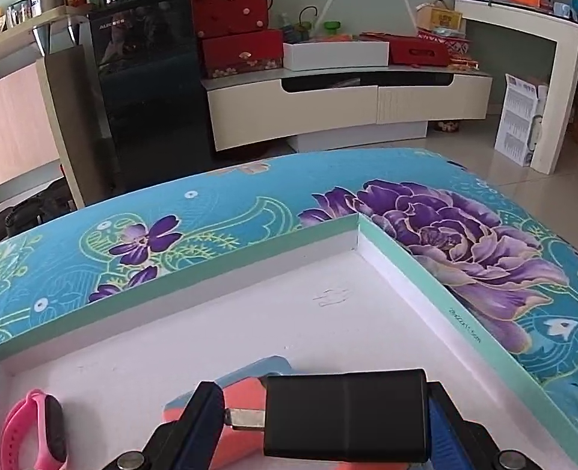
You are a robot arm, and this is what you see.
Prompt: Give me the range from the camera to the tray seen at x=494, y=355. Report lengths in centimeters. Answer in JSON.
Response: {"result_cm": 16.2}

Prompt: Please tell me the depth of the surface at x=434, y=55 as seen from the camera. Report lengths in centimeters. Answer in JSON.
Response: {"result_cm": 147.1}

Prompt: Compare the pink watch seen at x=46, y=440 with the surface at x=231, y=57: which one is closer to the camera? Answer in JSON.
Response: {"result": "pink watch seen at x=46, y=440"}

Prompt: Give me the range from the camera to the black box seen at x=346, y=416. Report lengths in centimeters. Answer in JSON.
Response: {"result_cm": 9.8}

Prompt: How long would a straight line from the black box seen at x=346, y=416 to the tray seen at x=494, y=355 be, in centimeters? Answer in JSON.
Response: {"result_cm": 11.0}

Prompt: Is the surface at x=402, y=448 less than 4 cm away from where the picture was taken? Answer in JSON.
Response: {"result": false}

